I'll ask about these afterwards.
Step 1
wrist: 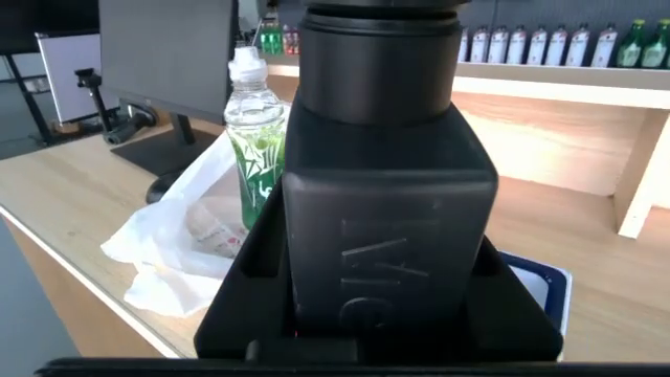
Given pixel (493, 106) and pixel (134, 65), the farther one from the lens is pixel (134, 65).
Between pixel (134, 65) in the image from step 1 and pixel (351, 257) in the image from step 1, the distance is seventy-nine centimetres.
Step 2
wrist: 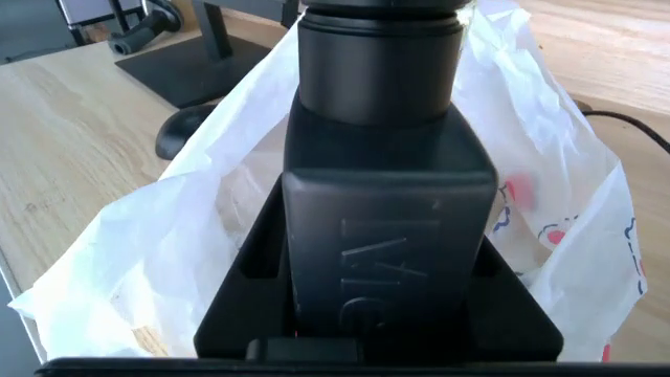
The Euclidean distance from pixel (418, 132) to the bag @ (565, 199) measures eighteen centimetres.
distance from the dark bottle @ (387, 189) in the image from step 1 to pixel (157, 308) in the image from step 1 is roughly thirty-two centimetres
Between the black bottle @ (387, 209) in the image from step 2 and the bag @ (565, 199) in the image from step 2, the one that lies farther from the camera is the bag.
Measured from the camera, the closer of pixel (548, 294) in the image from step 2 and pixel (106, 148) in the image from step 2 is pixel (548, 294) in the image from step 2.
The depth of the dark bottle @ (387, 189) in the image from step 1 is six centimetres.
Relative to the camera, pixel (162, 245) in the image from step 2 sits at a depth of eighteen centimetres.
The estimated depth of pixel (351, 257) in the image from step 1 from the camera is six centimetres.
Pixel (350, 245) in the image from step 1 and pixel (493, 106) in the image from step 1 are fifty-six centimetres apart.
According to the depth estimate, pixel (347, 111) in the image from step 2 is seven centimetres from the camera.
